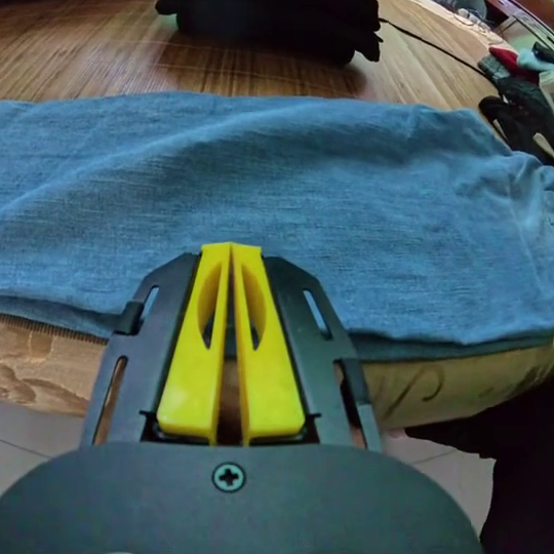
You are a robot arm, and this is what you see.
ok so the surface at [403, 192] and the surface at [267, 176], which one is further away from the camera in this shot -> surface at [403, 192]
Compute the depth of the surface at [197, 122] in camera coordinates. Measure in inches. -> 11.5
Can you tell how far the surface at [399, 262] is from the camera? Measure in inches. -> 11.1
